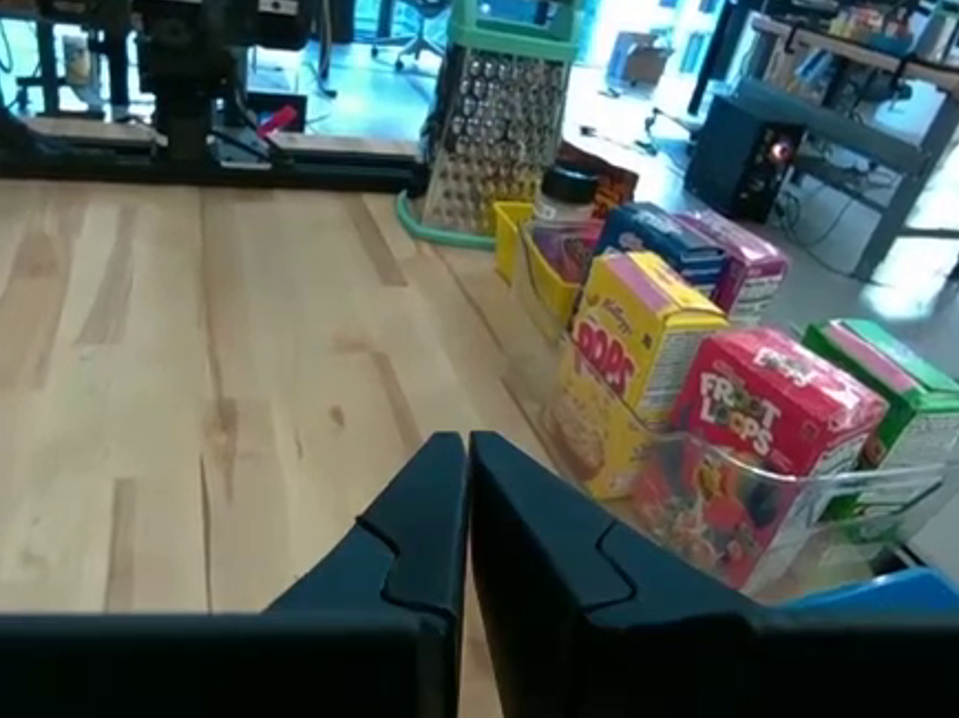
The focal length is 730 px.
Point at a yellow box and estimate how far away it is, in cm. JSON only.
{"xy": [644, 321], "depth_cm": 36.4}
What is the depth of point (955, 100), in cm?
267.2
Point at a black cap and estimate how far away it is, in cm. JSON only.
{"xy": [571, 186], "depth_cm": 56.8}
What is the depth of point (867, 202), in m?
3.08
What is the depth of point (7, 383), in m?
0.43
